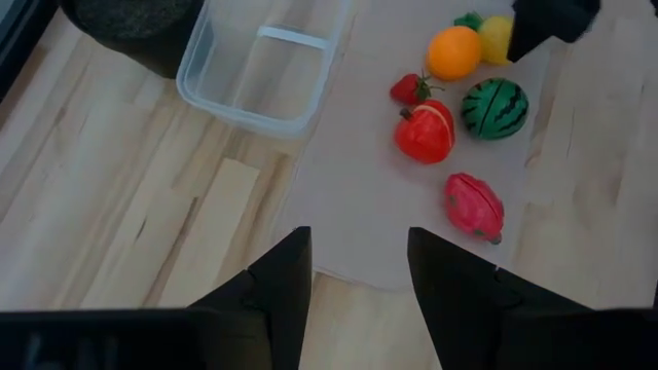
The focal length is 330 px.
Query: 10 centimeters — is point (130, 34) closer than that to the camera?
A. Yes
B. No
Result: B
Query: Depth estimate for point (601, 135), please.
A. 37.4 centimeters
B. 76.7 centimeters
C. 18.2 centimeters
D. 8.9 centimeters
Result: A
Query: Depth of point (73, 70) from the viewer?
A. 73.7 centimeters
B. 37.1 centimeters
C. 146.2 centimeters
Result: B
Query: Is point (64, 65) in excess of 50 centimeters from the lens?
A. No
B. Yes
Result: A
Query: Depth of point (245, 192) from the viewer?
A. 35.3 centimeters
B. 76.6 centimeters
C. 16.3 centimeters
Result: A
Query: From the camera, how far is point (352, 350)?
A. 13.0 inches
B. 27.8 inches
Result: A
